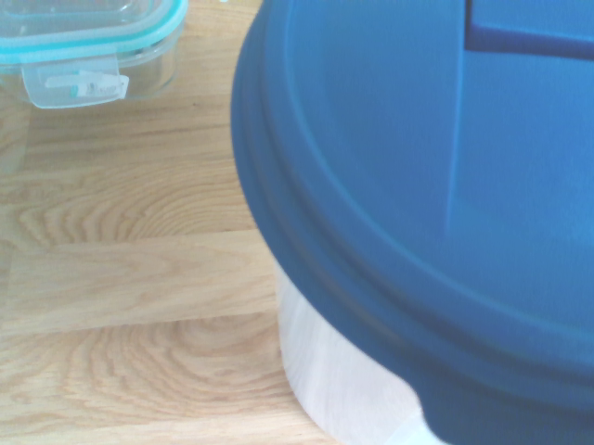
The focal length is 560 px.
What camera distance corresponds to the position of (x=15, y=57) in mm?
300

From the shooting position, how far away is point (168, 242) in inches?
12.86

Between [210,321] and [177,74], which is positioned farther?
[177,74]

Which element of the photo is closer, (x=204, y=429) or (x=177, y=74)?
(x=204, y=429)

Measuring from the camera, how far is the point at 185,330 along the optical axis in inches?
11.99

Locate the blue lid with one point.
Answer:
(418, 185)

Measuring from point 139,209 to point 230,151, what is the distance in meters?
0.067

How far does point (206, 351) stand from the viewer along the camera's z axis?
0.300 meters

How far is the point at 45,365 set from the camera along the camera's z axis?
0.292m

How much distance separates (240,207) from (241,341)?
0.082 metres

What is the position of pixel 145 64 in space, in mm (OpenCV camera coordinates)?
(-91, -96, 342)

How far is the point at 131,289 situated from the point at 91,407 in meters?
0.063

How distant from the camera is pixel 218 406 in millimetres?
288

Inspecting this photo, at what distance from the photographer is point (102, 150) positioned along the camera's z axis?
0.351 m

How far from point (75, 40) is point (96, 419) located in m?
0.197

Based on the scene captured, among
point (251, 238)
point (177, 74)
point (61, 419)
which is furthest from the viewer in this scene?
point (177, 74)

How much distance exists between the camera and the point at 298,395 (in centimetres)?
27.3

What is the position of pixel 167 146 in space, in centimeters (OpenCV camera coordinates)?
(-8.1, -4.9, 35.5)
